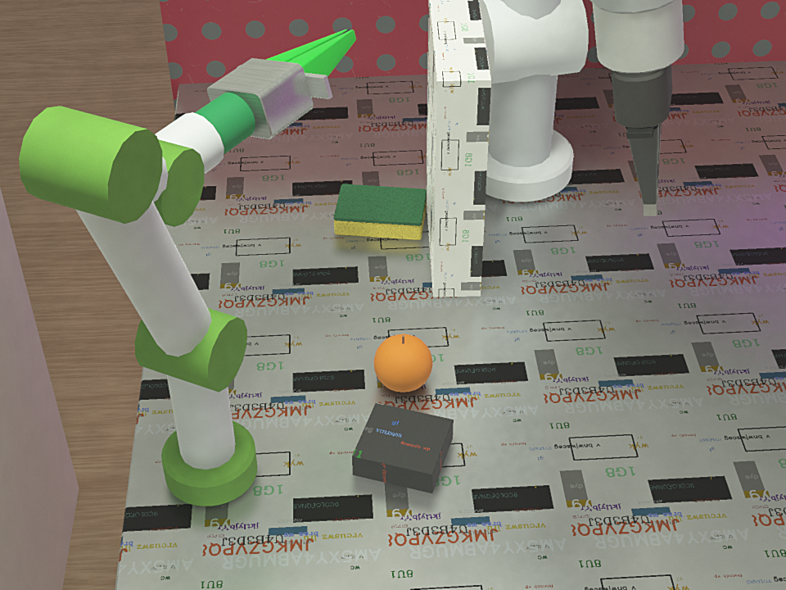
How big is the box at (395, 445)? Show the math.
Actual size ≈ 8.4 cm
Edge pixels: (360, 437), (445, 457)
Size in the image = √((445 - 360)² + (457 - 437)²) = 87 px
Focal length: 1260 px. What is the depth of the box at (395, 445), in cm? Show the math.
Depth = focal length × actual size / size in the image = 1260 × 8.4 / 87 = 121.7 cm
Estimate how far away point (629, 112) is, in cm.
108.1
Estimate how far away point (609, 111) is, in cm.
171.1
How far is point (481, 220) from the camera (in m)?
1.354
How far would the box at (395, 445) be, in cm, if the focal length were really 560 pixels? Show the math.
Depth = focal length × actual size / size in the image = 560 × 8.4 / 87 = 54.1 cm
